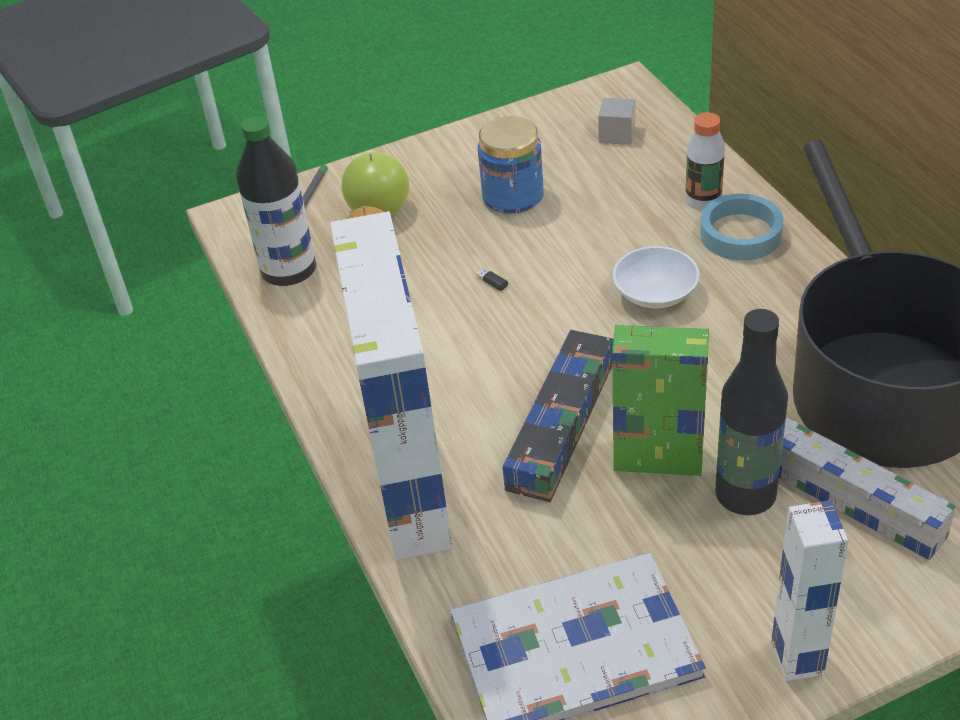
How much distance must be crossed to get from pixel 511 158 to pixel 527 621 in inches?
24.30

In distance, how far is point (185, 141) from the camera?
2990 millimetres

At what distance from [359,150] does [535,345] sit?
1.505 meters

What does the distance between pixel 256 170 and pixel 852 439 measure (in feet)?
2.306

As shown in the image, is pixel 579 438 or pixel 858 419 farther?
pixel 579 438

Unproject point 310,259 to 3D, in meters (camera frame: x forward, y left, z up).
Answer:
(1.615, 0.202, 0.120)

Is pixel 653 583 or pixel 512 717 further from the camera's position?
pixel 653 583

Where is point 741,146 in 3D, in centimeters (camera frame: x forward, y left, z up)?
(198.2, -38.3, 31.3)

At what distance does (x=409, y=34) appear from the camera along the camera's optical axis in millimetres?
3238

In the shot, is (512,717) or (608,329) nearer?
(512,717)

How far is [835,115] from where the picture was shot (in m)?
1.727

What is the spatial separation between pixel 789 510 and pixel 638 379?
240mm

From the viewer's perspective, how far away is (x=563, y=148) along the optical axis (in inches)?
69.67

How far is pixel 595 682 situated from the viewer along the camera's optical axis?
1.179 metres

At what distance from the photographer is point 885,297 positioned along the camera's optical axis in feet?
4.727

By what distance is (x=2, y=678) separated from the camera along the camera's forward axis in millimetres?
2020

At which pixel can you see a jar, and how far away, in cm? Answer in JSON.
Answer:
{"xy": [510, 164], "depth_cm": 162.1}

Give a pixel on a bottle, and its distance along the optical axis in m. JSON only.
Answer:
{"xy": [274, 207], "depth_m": 1.534}

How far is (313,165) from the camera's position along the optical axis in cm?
288.8
